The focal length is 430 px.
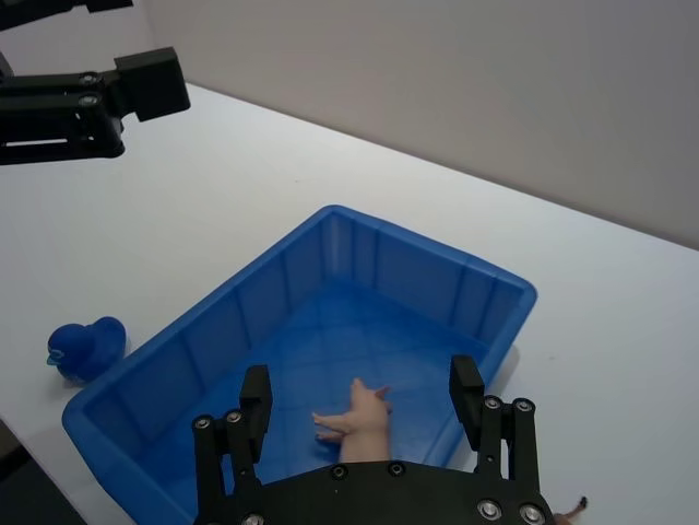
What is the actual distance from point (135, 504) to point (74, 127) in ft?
0.532

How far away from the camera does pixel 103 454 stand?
0.678ft

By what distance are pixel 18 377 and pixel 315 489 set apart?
1.066 ft

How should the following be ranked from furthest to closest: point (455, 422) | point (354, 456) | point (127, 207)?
point (127, 207) > point (354, 456) > point (455, 422)

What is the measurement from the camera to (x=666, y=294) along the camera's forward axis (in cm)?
38.5

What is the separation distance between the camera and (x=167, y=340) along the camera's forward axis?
0.846ft

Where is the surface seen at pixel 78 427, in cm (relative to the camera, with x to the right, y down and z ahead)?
(-13.7, 8.4, 21.7)

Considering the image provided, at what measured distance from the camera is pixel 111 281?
40.3 cm

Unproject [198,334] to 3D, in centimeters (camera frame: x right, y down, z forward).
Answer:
(-9.5, 4.6, 27.6)

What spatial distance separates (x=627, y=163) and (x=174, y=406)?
1.546 ft

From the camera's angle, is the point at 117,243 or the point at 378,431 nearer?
the point at 378,431

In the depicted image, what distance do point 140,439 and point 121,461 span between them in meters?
0.069

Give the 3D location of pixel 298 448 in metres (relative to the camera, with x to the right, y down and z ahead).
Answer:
(-0.031, 0.121, 0.279)

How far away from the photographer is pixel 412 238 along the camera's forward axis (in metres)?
0.331

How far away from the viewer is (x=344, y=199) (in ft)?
1.643

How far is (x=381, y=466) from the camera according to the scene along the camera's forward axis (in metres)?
0.113

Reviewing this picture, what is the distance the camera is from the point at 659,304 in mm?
376

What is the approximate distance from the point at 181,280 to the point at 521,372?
30.6 centimetres

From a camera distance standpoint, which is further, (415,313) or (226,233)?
(226,233)

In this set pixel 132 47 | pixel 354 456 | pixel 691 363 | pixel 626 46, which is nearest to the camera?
pixel 354 456

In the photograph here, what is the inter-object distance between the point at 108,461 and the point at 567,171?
49.1 centimetres

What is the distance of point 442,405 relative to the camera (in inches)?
11.96

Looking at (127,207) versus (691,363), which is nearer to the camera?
(691,363)
